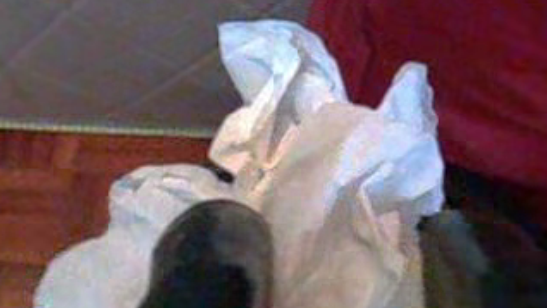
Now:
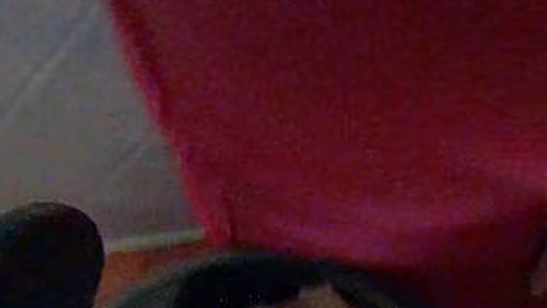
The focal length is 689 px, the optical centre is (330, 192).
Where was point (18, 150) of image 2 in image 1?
[125, 4]
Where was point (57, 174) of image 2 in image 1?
[157, 40]
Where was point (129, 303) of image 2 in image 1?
hidden
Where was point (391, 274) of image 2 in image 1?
[512, 192]
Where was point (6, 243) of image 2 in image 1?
on the gripper
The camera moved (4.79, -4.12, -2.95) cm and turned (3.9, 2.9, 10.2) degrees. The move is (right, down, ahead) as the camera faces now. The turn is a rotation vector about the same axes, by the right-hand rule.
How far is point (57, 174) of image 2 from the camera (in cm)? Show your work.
Match in image 1: (157, 40)
Lens distortion: small
Without the rotation = (157, 40) rotated by (-3.9, -2.9, -10.2) degrees = (101, 122)
Disparity in y = 122 − 174 = -52 px
Pixels from centre = 122 − 192 = -70 px
Depth = (focal length × move down − pixels from centre × move ahead) / disparity = (689 × (-4.12) − (-70) × (-2.95)) / (-52) = (-2838.68 − 206.5) / (-52) = -3045.18 / (-52) = 58.6 cm
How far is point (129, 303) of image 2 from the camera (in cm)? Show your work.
Match in image 1: hidden, so can't triangulate
Estimated depth ≈ 42.6 cm
